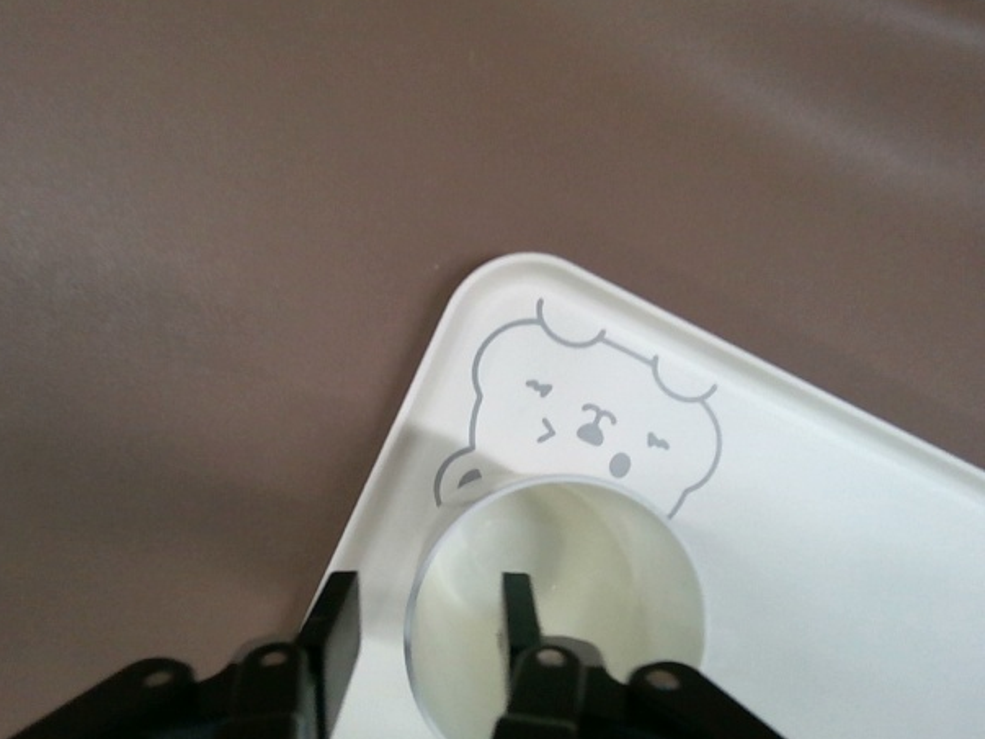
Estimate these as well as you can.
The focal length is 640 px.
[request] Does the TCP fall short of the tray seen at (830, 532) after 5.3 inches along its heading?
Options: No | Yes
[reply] No
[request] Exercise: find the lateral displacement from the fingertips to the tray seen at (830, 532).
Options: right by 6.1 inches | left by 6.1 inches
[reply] right by 6.1 inches
